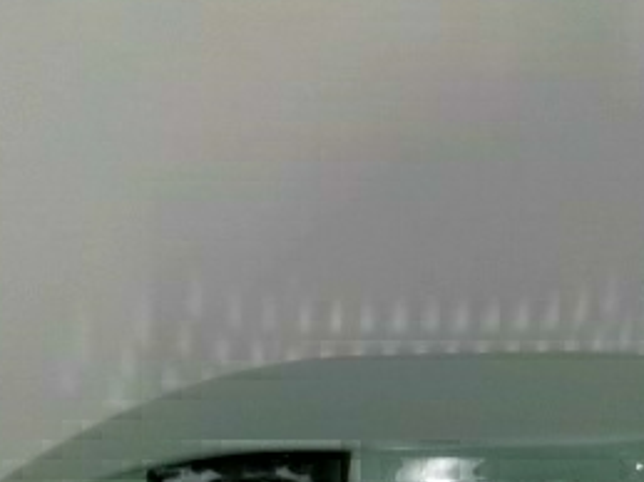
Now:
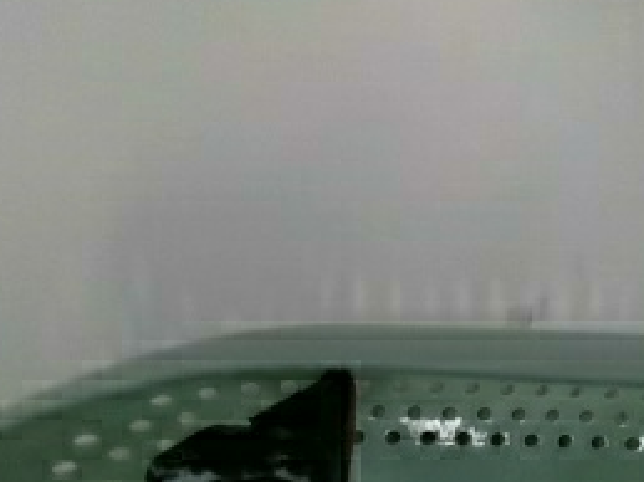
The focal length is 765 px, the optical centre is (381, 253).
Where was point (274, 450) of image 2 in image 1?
on the gripper
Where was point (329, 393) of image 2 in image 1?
on the gripper
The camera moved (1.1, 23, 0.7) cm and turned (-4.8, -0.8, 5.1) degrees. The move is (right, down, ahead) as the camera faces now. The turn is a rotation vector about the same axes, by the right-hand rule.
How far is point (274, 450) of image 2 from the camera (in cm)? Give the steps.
Match in image 1: it moves with the camera, so can't triangulate
Depth: about 11.7 cm
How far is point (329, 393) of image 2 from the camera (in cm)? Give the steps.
Match in image 1: it moves with the camera, so can't triangulate
Depth: about 13.9 cm
